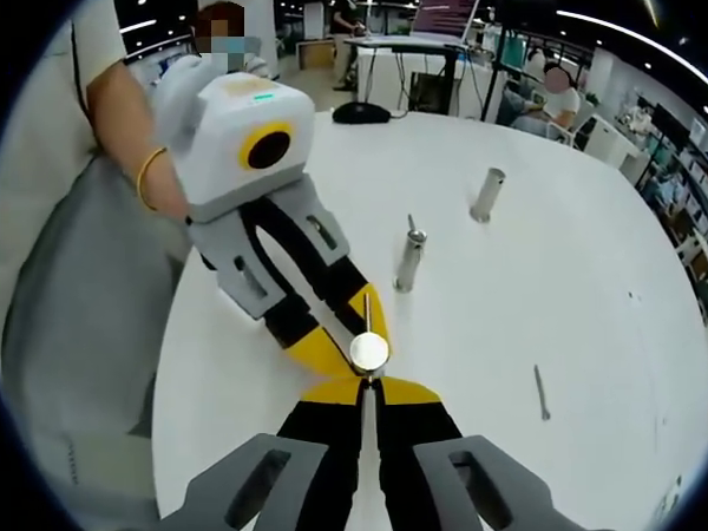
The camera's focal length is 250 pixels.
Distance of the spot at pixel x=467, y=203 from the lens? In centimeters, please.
about 28.0 cm
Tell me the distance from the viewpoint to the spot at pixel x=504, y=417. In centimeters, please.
about 14.0 cm
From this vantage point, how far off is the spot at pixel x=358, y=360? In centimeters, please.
about 11.5 cm
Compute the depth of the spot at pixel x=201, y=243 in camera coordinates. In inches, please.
about 4.5 in
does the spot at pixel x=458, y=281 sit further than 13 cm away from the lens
yes
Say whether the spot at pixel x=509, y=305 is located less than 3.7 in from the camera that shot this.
no
